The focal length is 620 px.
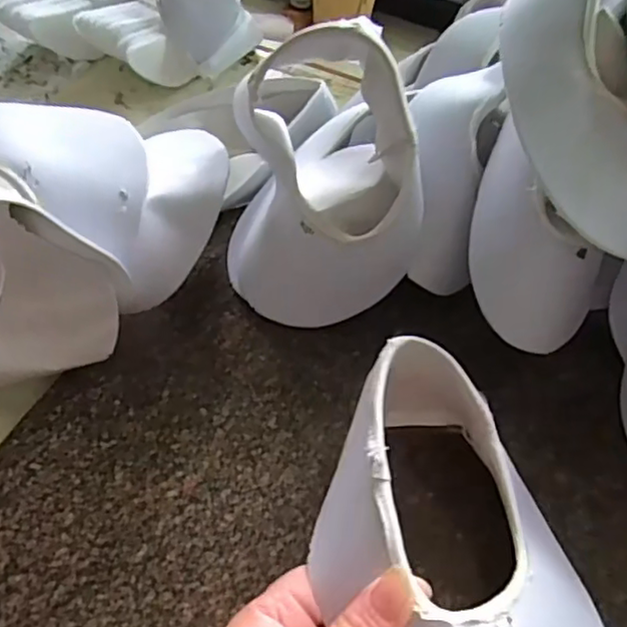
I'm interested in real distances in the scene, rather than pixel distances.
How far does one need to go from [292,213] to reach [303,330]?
72 mm

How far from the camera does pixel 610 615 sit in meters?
0.302

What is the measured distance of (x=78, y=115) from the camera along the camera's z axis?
13.93 inches

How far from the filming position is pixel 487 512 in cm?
33.1

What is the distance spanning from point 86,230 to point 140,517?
15.2 cm

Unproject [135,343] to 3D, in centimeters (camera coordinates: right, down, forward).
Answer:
(-10.9, 1.8, 38.0)

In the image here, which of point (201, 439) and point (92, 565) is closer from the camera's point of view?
point (92, 565)

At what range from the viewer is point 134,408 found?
1.156 feet

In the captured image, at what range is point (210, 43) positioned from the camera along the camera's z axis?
50.6 centimetres

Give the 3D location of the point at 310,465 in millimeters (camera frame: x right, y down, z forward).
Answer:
(-1, 83, 340)

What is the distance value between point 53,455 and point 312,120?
10.98 inches

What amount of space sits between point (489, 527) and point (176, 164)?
272 millimetres

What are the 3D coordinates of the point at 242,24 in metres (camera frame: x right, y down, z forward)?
(-0.057, -0.235, 0.506)

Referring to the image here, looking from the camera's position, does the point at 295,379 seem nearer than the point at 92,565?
No

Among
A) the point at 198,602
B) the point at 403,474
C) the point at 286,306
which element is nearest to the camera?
the point at 198,602

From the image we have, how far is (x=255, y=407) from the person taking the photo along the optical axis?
1.176ft

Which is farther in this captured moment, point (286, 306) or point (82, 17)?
point (82, 17)

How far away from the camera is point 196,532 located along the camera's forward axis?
31.6 centimetres

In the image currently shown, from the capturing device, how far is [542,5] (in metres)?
0.303

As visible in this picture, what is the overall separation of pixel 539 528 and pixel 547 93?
21.5 cm

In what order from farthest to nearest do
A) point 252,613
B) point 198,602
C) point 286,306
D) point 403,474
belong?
point 286,306, point 403,474, point 198,602, point 252,613

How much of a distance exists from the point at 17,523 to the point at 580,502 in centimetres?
29.4

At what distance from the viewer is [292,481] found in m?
0.334
